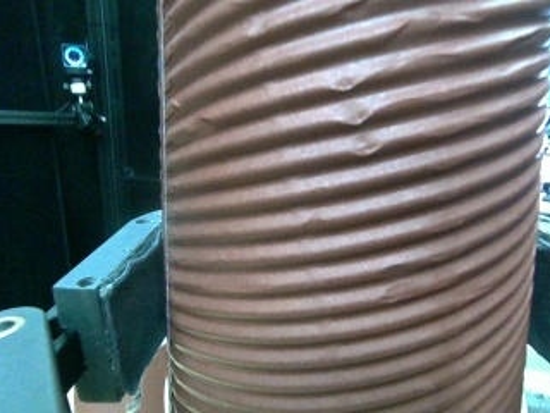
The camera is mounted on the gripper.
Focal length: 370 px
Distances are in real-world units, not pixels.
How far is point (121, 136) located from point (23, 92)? 0.33 m
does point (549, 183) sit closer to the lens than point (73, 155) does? no
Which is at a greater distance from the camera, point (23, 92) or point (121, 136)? point (121, 136)
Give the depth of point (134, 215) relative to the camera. 1.58 m
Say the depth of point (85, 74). 1.35 m
